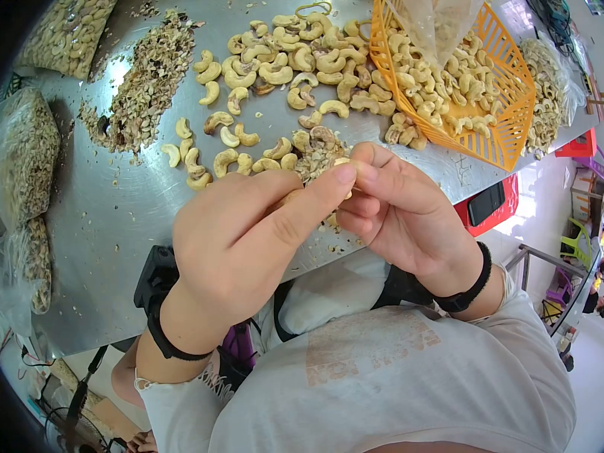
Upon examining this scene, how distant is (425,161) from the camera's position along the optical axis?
0.221 metres

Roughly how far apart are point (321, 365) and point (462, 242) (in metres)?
0.145

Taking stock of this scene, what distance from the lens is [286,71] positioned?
0.176 meters

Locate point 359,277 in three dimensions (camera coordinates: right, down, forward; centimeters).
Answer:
(7.4, 6.7, 29.1)

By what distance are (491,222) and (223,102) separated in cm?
71.5

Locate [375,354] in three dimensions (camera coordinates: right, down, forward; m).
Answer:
(0.058, 0.106, 0.164)

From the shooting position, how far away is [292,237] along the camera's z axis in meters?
0.100

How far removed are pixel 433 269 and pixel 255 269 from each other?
12.6 centimetres

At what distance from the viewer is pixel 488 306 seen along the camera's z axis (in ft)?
0.580

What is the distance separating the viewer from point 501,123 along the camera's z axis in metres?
0.201

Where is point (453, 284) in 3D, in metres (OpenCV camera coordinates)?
(0.126, 0.050, 0.161)

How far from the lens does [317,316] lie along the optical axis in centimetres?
26.4

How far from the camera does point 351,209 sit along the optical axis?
13.0cm

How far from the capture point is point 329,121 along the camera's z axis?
202 mm

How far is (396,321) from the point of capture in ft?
0.649
